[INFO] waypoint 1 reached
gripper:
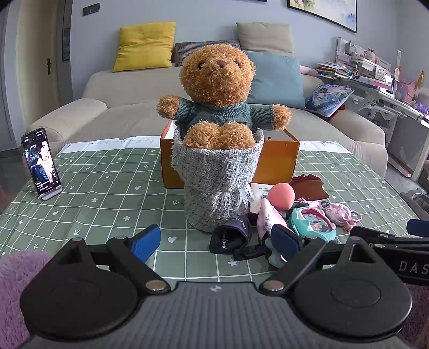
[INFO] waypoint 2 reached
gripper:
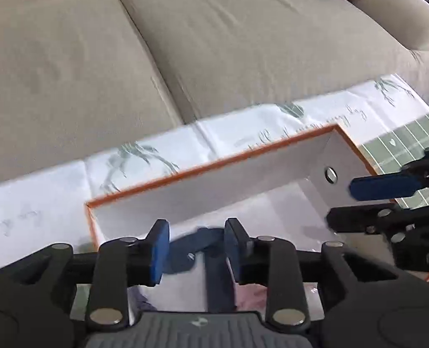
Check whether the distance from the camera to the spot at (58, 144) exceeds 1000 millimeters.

No

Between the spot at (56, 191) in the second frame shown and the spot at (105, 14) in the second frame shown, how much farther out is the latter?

Roughly 249 millimeters

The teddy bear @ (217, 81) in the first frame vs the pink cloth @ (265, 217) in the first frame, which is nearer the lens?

The teddy bear

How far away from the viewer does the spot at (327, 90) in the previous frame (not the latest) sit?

Roughly 1115 millimeters

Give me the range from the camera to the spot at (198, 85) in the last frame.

Roughly 522 millimeters

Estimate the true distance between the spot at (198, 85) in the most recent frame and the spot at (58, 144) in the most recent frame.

Roughly 254 millimeters

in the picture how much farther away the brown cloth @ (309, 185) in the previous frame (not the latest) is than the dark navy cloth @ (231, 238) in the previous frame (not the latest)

Roughly 119 millimeters

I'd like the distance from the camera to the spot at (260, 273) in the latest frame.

Roughly 98 millimeters

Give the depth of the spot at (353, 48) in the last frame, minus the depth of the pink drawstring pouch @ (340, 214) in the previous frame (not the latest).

316 millimeters

